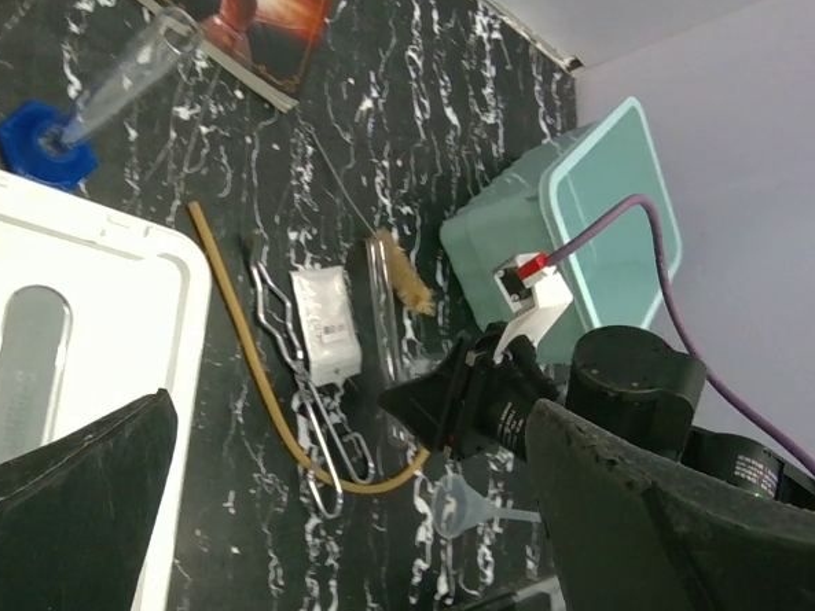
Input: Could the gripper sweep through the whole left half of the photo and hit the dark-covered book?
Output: Yes.
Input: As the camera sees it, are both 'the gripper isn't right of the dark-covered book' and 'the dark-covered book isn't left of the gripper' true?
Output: No.
